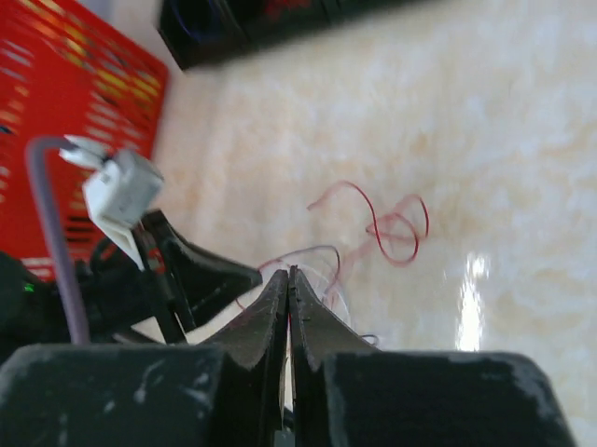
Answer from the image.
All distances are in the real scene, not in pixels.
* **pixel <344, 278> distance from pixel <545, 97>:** 9 inches.
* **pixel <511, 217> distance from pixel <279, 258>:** 9 inches.
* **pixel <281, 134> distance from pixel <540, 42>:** 10 inches.
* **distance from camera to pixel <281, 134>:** 17 inches.
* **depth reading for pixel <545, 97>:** 11 inches.
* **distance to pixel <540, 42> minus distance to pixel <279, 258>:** -5 inches.
